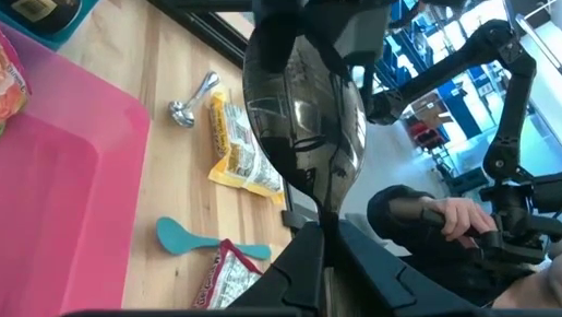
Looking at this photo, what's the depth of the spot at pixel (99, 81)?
about 30.1 centimeters
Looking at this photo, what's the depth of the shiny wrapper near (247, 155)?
about 47.2 centimeters
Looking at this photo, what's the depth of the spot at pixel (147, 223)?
about 34.7 centimeters
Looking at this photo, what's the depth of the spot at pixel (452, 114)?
about 461.9 centimeters
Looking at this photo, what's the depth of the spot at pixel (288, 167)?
about 10.2 centimeters
